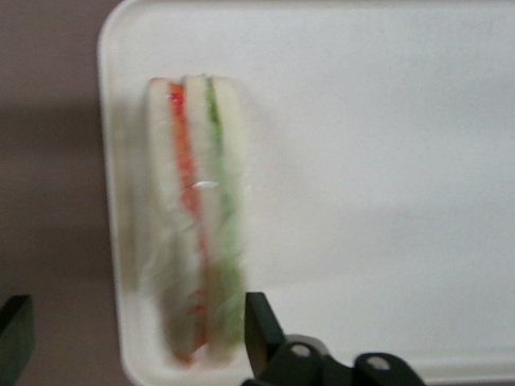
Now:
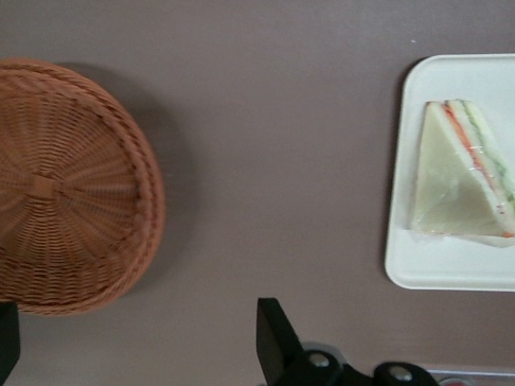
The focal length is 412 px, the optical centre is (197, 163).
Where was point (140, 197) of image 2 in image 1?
out of view
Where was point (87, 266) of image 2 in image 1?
out of view
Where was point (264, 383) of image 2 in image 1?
on the gripper
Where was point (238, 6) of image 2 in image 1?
out of view
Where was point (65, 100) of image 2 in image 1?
out of view
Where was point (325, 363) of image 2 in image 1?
on the gripper
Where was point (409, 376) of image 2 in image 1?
on the gripper
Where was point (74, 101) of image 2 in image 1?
out of view
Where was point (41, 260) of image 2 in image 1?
out of view
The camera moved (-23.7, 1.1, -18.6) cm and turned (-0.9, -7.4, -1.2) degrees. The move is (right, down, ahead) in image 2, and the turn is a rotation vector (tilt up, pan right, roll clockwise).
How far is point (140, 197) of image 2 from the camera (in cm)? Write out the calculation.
Same point in image 1: out of view, so can't triangulate
Depth ~ 46.9 cm
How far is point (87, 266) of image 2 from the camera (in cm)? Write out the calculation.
Same point in image 1: out of view, so can't triangulate
Depth ~ 50.7 cm
